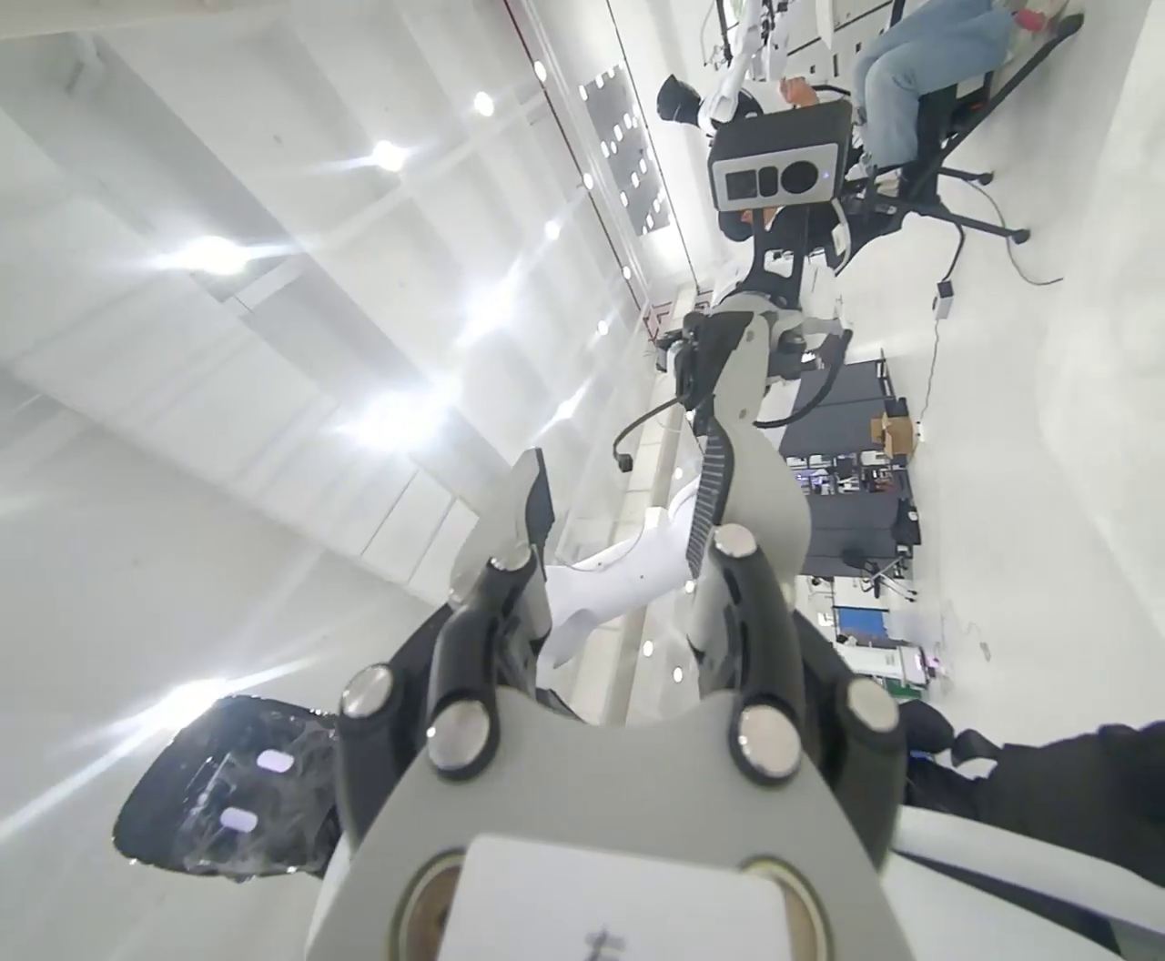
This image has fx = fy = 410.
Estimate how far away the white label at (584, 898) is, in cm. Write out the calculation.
True size: about 3.7 cm
Edges: (455, 898), (783, 898)
Size in the image = 783 - 455 = 328 px
Distance = focal length * true size / size in the image = 410 * 3.7 / 328 = 4.6 cm
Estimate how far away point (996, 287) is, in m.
2.021
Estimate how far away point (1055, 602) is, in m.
1.701
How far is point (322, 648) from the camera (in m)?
3.650
